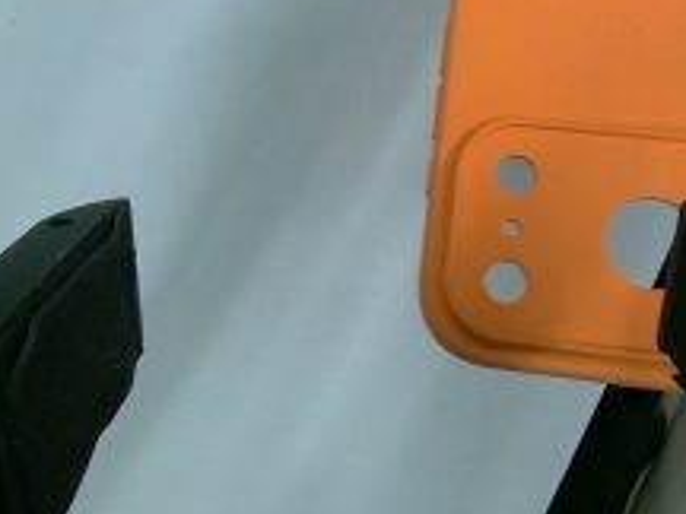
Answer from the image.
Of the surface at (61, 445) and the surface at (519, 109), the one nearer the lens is the surface at (61, 445).
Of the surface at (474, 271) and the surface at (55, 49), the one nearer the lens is the surface at (474, 271).
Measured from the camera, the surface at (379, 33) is 26.6 cm away.
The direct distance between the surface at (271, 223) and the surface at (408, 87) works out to 7.6 cm.
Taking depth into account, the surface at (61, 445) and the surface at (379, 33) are 22.0 cm apart.
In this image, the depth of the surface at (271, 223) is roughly 25.5 cm.
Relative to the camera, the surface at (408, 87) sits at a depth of 26.7 cm.
